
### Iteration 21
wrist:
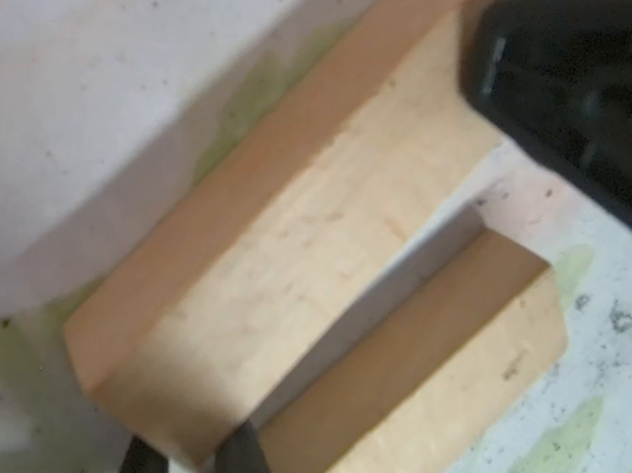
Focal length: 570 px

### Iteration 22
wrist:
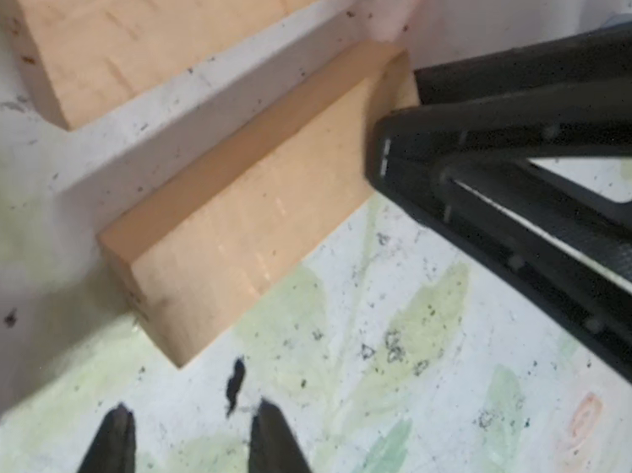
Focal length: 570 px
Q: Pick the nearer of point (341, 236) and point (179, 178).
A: Point (179, 178)
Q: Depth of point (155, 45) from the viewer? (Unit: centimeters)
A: ~8.3 centimetres
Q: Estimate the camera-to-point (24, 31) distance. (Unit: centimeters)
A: ~7.1 centimetres
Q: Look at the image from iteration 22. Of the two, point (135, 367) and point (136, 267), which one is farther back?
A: Point (135, 367)
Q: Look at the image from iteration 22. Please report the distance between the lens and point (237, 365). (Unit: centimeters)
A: ~13.8 centimetres
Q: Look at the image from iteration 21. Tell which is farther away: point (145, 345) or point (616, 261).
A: Point (616, 261)
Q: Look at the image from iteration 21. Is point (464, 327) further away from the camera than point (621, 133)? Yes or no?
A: Yes
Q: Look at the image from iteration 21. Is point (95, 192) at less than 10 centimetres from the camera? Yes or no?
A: Yes
